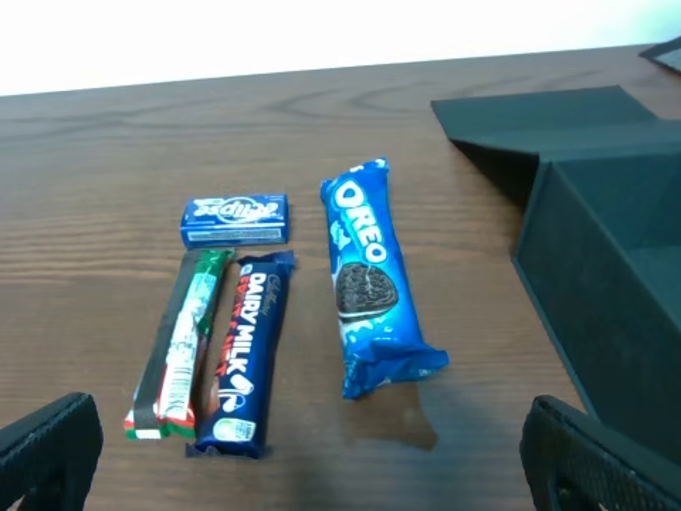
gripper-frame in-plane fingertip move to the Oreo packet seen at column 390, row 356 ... right by 42 millimetres, down by 74 millimetres
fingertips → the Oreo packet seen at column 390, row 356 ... 142 millimetres
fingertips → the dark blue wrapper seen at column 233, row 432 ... 143 millimetres
